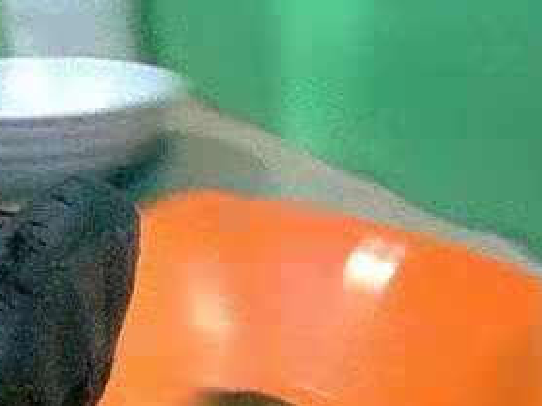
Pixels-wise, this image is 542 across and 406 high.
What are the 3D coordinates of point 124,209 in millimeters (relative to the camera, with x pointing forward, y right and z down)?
(94, -17, 1)

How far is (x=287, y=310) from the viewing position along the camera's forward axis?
0.991 feet

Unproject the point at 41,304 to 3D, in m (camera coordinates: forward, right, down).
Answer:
(0.073, -0.020, 0.009)

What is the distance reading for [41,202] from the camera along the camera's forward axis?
86 mm

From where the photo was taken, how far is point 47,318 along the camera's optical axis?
0.073m

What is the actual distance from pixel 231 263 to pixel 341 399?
6.8cm

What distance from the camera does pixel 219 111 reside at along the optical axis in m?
0.591

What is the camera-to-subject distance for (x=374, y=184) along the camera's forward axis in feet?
1.556

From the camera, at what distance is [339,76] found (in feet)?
1.555

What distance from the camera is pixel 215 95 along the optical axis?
59.3 centimetres

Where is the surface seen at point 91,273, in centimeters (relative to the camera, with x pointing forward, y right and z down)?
(8.4, -1.9, 0.7)

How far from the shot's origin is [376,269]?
0.293 meters

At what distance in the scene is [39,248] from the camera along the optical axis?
7.8 cm
